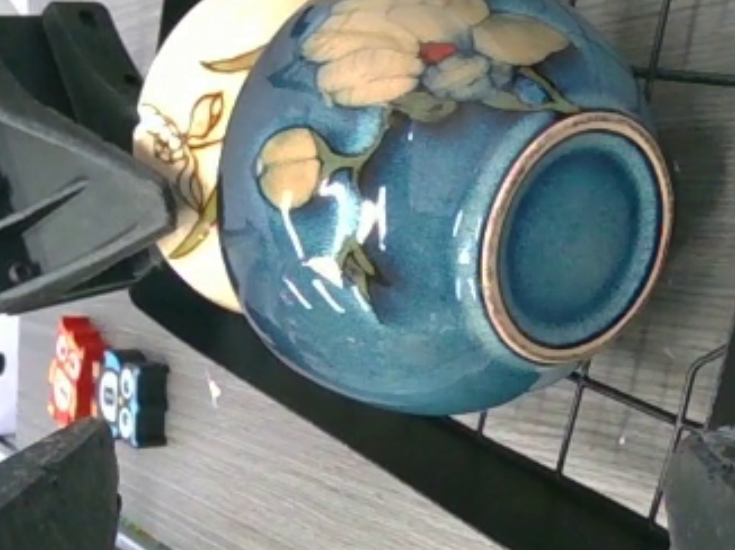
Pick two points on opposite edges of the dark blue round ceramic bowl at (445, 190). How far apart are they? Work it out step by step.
Real span ≈ 10.3 cm
Edge pixels: (227, 260), (643, 113)
Apparent span = sqrt((643 - 227)^2 + (260 - 113)^2) = 441 px
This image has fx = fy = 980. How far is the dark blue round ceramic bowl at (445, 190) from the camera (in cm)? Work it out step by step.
Distance = focal length * real span / apparent span = 980 * 10.3 / 441 = 22.9 cm
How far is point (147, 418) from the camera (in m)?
0.550
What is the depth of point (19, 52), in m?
0.311
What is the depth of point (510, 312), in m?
0.222
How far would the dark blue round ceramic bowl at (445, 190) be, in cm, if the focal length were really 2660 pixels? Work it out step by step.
Distance = focal length * real span / apparent span = 2660 * 10.3 / 441 = 62.1 cm
